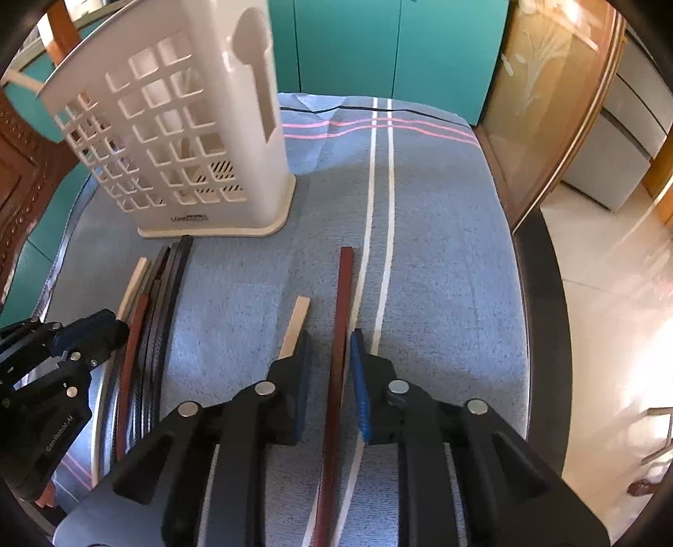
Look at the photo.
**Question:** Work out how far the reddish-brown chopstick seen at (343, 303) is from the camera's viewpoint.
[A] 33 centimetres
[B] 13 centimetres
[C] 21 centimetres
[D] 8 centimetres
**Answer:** B

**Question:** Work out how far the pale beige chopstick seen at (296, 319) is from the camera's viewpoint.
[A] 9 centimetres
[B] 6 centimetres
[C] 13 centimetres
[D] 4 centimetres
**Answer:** C

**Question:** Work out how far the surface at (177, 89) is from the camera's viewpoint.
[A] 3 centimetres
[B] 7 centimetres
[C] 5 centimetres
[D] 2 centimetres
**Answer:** B

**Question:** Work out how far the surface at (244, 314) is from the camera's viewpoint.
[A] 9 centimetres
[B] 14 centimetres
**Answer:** B

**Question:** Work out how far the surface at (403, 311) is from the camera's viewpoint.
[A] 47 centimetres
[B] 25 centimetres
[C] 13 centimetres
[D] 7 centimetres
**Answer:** C

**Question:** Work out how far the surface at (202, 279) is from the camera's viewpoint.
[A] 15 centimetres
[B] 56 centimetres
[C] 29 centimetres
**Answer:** A

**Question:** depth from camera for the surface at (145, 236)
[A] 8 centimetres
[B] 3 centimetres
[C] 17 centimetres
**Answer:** C

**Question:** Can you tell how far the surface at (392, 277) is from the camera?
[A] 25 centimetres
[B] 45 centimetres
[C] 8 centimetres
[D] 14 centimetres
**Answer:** D

